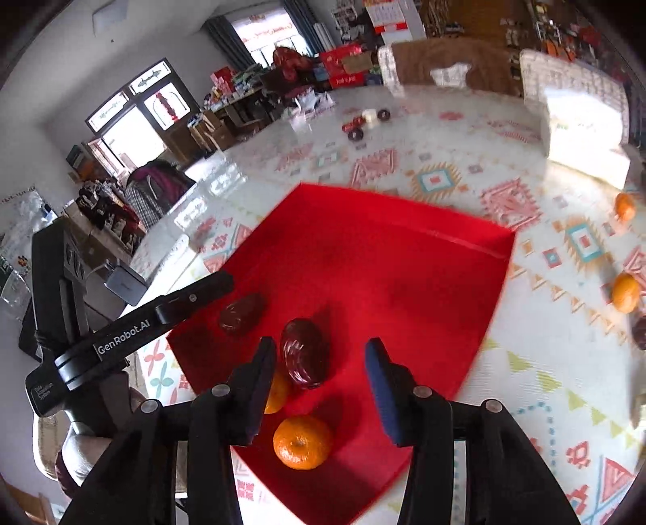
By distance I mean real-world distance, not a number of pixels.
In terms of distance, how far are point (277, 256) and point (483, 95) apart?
0.563 m

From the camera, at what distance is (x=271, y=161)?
0.448 meters

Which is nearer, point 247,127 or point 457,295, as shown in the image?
point 457,295

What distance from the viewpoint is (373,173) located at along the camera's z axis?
292 mm

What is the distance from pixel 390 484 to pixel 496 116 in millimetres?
516

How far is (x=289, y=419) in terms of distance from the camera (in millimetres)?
135

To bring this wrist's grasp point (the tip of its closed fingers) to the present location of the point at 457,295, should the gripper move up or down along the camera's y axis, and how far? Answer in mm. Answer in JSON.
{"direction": "up", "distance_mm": 25}

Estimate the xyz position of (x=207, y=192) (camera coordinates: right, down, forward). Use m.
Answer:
(-0.256, -0.200, 0.505)

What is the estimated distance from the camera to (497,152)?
23.2 centimetres

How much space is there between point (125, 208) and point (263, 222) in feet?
11.364

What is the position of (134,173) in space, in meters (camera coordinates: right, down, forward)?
(-0.850, -0.487, 0.831)

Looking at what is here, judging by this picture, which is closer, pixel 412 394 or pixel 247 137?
pixel 412 394

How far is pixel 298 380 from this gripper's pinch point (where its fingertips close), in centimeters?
4.3

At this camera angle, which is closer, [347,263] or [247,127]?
[347,263]

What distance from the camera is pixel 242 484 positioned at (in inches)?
5.51

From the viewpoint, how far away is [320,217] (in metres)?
0.273

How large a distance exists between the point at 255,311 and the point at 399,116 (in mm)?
423

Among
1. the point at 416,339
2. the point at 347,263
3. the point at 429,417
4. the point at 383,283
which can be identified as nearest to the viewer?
the point at 429,417

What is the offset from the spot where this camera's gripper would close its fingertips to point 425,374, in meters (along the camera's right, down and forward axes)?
(0.068, 0.026, 0.013)

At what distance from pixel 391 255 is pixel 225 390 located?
172mm

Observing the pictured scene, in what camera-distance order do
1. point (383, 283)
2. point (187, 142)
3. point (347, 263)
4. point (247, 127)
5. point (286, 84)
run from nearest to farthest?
point (383, 283) < point (347, 263) < point (286, 84) < point (247, 127) < point (187, 142)

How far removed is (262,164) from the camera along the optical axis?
45.9 cm

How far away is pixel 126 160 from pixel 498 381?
5.333 meters

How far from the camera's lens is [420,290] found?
17.8 centimetres

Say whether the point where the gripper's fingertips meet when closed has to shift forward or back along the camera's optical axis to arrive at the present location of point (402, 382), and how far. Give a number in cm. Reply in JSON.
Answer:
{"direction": "back", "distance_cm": 4.9}

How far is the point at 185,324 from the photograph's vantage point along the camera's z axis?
228 mm

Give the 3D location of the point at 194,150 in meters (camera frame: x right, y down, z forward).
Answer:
(-2.442, -2.500, 3.931)
